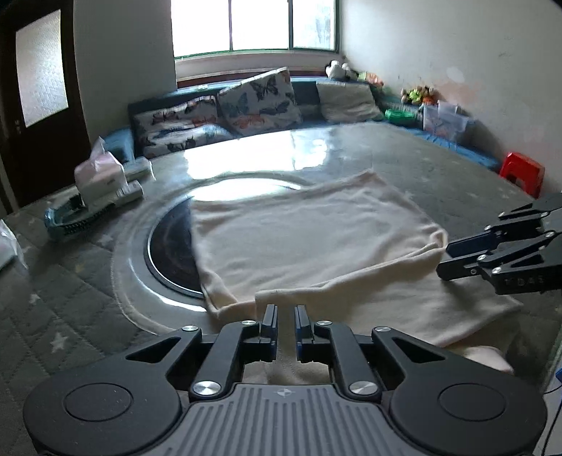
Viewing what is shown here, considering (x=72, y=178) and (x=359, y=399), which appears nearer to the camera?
(x=359, y=399)

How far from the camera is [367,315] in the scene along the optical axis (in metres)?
0.190

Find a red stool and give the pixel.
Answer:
(522, 170)

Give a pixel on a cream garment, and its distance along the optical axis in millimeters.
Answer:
(305,241), 287 millimeters

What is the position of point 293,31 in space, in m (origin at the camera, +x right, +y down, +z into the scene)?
(0.137, -2.340, 2.548)

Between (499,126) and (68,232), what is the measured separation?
2515mm

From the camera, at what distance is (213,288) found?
0.711ft

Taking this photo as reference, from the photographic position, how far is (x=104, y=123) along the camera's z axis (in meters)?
1.605

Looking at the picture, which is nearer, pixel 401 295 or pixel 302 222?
pixel 401 295

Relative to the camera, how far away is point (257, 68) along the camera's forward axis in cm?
246.7

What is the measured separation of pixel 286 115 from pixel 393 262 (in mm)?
1991

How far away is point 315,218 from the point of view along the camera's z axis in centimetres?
32.2

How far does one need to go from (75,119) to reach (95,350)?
220.1cm

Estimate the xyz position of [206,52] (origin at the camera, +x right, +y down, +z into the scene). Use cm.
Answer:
(-78.5, -185.8, 229.2)

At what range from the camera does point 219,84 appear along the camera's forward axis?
1.908 m

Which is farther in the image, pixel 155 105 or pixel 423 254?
pixel 155 105

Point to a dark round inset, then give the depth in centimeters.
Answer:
[172,245], 29.4 centimeters

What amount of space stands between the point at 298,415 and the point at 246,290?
185 millimetres

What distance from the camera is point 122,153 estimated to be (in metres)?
1.145

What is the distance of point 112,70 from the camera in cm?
144.1
